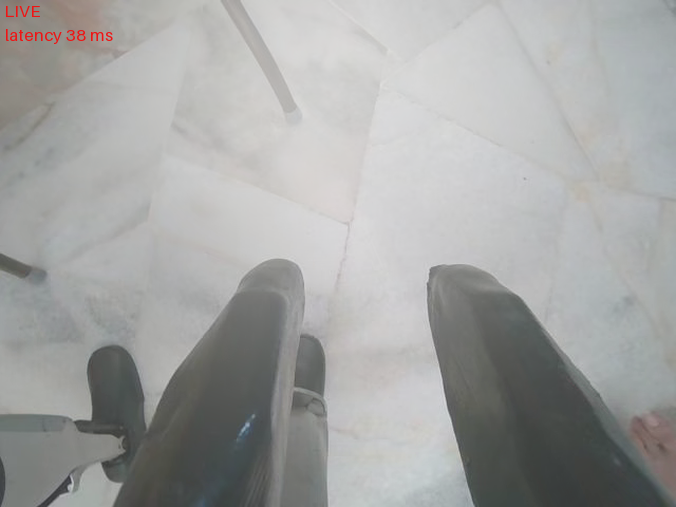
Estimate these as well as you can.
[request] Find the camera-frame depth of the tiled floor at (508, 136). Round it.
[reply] About 67 centimetres.
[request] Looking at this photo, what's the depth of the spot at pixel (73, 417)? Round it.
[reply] About 63 centimetres.
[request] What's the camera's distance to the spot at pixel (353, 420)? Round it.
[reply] About 63 centimetres.
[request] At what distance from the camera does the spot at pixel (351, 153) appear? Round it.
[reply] About 66 centimetres.
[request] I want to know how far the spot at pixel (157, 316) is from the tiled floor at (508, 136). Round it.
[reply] About 61 centimetres.
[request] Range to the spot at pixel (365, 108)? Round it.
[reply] About 67 centimetres.
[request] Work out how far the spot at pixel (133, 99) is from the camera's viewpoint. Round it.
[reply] About 67 centimetres.
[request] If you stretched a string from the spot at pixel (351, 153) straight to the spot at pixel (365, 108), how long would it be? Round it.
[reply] About 8 centimetres.
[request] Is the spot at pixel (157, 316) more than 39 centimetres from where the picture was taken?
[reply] Yes.
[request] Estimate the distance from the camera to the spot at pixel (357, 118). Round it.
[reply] About 66 centimetres.
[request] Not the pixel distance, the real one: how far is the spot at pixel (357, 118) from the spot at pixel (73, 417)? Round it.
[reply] About 62 centimetres.
